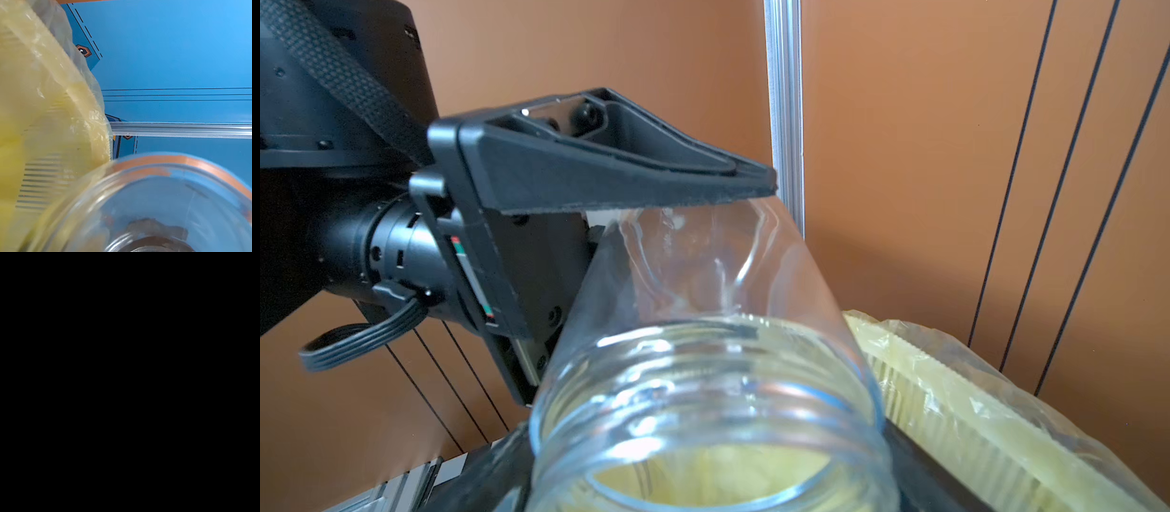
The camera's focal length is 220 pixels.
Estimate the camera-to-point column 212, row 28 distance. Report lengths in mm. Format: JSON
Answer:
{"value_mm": 444}
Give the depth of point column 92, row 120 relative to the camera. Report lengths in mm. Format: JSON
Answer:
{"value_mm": 232}
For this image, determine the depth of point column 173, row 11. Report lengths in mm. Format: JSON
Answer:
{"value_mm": 426}
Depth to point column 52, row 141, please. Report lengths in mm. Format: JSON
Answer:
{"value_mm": 255}
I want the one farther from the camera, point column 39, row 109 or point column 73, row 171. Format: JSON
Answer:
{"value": "point column 73, row 171"}
